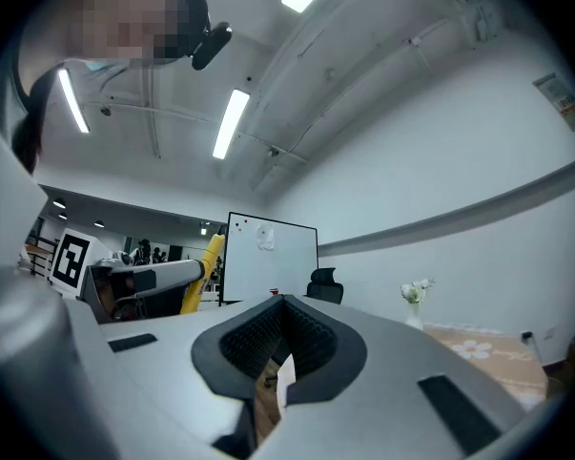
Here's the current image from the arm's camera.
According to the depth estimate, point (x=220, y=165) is 3.11 meters from the camera.
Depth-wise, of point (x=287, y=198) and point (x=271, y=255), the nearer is point (x=271, y=255).
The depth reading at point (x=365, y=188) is 1.47 meters.
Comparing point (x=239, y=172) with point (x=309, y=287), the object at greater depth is point (x=239, y=172).
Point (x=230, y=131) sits 1.62 meters from the camera.
